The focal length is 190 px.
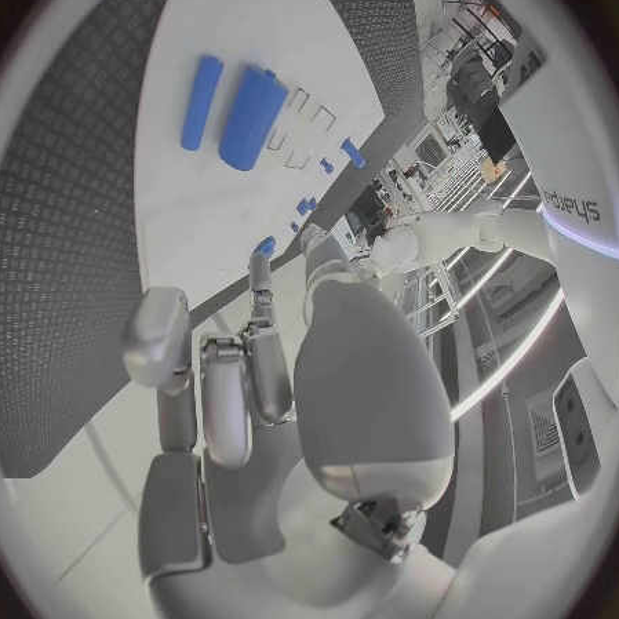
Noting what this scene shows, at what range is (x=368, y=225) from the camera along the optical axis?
177.8 cm

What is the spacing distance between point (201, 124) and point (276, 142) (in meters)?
0.092

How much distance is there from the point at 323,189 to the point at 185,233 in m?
0.290

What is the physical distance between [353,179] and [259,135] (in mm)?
442

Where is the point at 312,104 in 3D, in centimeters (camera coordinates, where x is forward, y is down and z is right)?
(14.7, -16.9, 0.6)

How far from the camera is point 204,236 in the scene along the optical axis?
188 mm

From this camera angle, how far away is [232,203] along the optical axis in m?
0.183

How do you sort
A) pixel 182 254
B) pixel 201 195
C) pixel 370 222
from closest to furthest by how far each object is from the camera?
pixel 201 195, pixel 182 254, pixel 370 222

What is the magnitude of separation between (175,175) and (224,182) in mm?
52

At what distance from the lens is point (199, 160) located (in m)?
0.113

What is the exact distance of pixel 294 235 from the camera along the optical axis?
46.4 centimetres

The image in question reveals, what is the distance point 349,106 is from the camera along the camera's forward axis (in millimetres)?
188

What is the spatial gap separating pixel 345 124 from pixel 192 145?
22.1 cm

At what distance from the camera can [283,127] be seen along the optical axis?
5.71 inches

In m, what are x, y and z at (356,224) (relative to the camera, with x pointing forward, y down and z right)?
(1.820, -0.705, 0.488)

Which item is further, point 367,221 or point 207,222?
point 367,221

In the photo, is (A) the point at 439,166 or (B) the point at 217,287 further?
(A) the point at 439,166

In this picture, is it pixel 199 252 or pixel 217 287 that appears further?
pixel 217 287

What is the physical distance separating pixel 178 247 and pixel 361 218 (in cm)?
188.0

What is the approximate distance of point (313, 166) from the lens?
251mm

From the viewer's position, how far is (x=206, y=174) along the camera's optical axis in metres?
0.128

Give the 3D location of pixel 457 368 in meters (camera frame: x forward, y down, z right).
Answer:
(2.267, 0.704, 2.239)

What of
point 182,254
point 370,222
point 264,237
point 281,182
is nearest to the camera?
point 182,254
